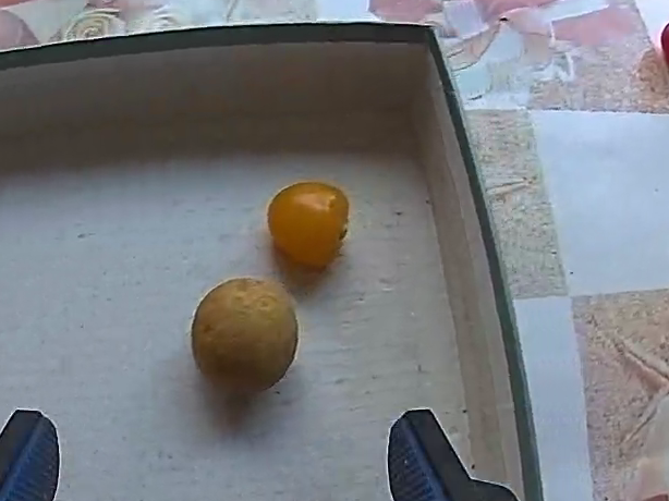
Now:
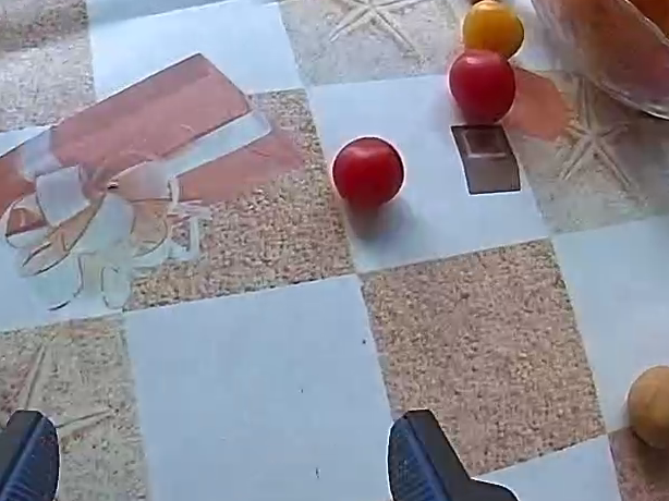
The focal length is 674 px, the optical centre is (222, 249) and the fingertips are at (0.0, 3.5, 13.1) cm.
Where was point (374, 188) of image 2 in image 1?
out of view
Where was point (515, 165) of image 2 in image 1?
out of view
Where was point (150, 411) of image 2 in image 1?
[554, 186]
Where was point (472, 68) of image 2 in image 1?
out of view
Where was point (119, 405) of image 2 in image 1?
[531, 178]
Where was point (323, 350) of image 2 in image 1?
[666, 164]
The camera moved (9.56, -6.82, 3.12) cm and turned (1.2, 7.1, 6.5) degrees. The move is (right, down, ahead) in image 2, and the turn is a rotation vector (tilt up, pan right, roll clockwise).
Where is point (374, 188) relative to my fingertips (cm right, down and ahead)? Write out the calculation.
In image 1: out of view, so can't triangulate
Depth by eye ≈ 18.5 cm
Right of the camera = (x - centre x) × depth / focal length = (374 - 222) × 18.5 / 674 = 4.2 cm
Down from the camera = (y - centre y) × depth / focal length = (188 - 249) × 18.5 / 674 = -1.7 cm
From the fingertips = (right, down, depth) - fingertips = (4.2, -1.7, 18.5) - (0.0, 3.5, 13.1) = (4.2, -5.2, 5.4) cm
Between the fingers? no
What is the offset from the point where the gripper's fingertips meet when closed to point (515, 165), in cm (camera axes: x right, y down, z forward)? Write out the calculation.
In image 1: out of view, so can't triangulate
Depth by eye ≈ 20.3 cm
Right of the camera ≈ 9.5 cm
Down from the camera ≈ -2.7 cm
From the fingertips = (right, down, depth) - fingertips = (9.5, -2.7, 20.3) - (0.0, 3.5, 13.1) = (9.5, -6.2, 7.2) cm
Between the fingers? no
